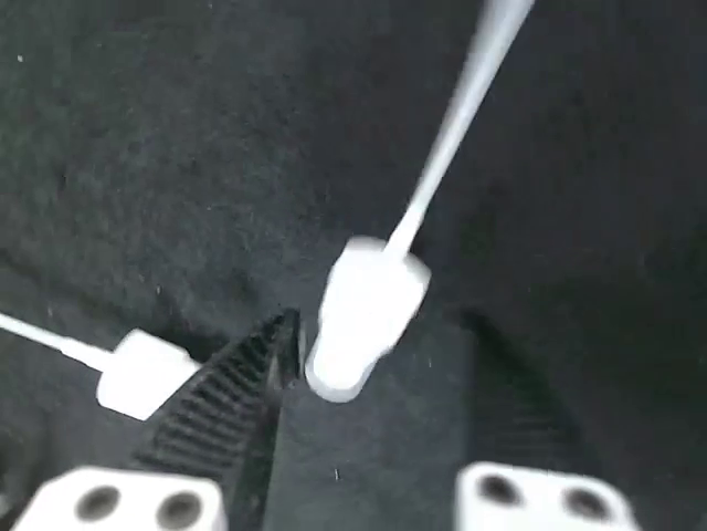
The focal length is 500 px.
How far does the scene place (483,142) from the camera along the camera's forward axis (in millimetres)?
139

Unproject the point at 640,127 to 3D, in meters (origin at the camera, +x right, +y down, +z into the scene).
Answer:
(0.078, -0.035, 0.133)

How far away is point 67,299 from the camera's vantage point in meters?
0.162

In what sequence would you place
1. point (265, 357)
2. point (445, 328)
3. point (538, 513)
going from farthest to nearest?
point (445, 328) > point (265, 357) > point (538, 513)

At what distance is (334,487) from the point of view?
16.4 cm

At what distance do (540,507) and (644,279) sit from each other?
3.57 inches

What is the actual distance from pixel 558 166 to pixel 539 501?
9.2 cm

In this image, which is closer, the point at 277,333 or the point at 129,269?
the point at 277,333

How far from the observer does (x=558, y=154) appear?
13.7 centimetres

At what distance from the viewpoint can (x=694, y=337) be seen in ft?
0.462

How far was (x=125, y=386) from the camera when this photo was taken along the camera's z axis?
163 millimetres

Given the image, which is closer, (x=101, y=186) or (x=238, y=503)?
(x=238, y=503)

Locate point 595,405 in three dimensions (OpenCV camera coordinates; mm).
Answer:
(73, 43, 147)

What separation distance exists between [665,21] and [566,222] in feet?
0.184

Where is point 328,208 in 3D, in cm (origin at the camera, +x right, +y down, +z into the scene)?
(-0.5, -1.5, 14.7)

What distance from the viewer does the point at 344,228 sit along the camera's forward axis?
0.147 meters

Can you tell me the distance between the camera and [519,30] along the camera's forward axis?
132mm

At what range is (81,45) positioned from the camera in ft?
0.480

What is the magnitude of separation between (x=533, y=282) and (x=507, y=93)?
53 millimetres

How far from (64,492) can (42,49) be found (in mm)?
131

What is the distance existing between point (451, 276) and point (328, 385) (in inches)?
2.01

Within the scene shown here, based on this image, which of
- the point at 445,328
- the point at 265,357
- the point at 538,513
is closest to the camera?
the point at 538,513
